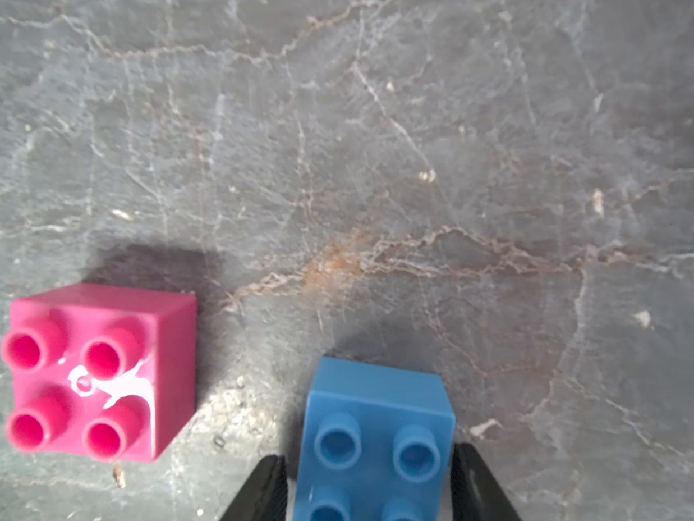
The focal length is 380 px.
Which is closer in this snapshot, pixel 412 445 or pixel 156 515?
pixel 412 445

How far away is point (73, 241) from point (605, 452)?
0.146m

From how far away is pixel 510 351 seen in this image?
0.094 meters

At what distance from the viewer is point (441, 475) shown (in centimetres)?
7.9

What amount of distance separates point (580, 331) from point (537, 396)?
0.019m

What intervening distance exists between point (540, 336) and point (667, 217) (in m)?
0.039

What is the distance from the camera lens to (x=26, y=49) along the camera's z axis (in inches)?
3.70

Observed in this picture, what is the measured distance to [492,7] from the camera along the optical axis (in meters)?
0.085

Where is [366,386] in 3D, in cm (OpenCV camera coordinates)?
(0.5, 2.7, 8.5)

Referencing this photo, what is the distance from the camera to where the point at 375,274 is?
9.4 cm

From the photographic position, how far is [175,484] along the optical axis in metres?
0.105

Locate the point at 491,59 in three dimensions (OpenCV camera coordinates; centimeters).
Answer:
(3.3, -4.3, 8.6)

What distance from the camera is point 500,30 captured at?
0.281ft

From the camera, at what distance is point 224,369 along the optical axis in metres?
0.100

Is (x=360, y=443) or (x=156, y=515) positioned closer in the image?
(x=360, y=443)

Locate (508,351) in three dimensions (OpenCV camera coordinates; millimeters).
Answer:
(41, 22, 94)

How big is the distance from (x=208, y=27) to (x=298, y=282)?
2.33 inches

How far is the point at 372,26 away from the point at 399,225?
0.043 m

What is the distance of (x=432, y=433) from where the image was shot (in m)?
0.079

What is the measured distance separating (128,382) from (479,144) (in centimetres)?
9.3
